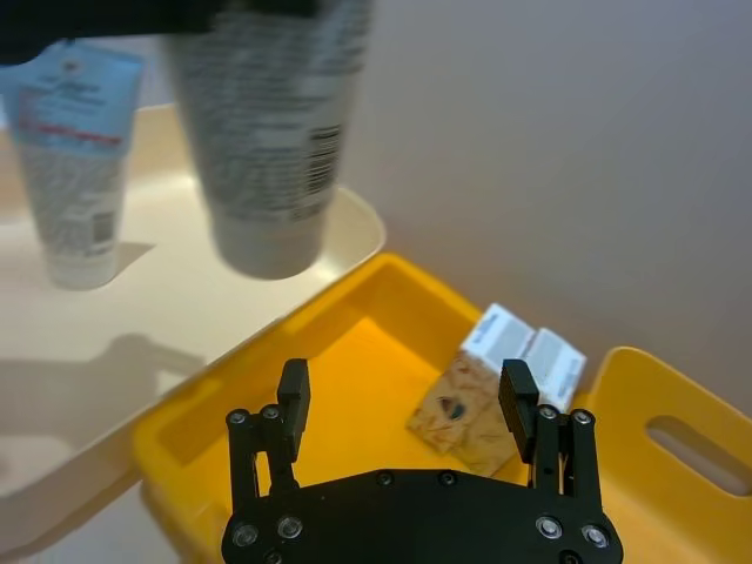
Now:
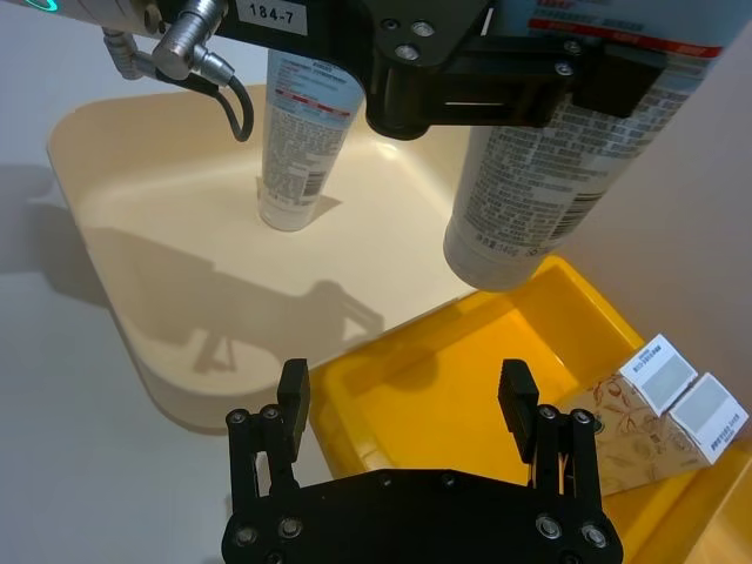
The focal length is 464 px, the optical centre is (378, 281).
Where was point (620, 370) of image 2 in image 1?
[463, 346]
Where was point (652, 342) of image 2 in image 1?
[488, 312]
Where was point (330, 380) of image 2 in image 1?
[140, 440]
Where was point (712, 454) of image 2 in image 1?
[560, 402]
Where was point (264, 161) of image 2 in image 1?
[33, 215]
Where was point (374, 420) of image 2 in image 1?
[225, 475]
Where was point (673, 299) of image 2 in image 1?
[500, 268]
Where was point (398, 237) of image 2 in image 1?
[227, 271]
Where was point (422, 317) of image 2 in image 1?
[247, 343]
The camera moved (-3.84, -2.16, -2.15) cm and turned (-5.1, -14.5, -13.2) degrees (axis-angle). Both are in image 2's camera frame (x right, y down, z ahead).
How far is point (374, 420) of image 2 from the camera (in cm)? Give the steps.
Same point in image 1: (225, 475)
Lens distortion: small
Without the rotation = (225, 475) rotated by (5.1, 14.5, 13.2) degrees = (317, 395)
Disparity in x = 317 - 374 = -57 px
Pixels from centre = 317 - 378 = -61 px
Depth = (focal length × move right - pixels from centre × move ahead) / disparity = (464 × (-3.84) - (-61) × (-2.15)) / (-57) = (-1781.76 - 131.15) / (-57) = -1912.91 / (-57) = 33.6 cm
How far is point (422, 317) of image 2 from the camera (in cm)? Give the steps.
Same point in image 1: (247, 343)
Lens distortion: small
Without the rotation = (247, 343) rotated by (5.1, 14.5, 13.2) degrees = (362, 283)
Disparity in x = 362 - 422 = -60 px
Pixels from centre = 362 - 378 = -16 px
Depth = (focal length × move right - pixels from centre × move ahead) / disparity = (464 × (-3.84) - (-16) × (-2.15)) / (-60) = (-1781.76 - 34.4) / (-60) = -1816.16 / (-60) = 30.3 cm
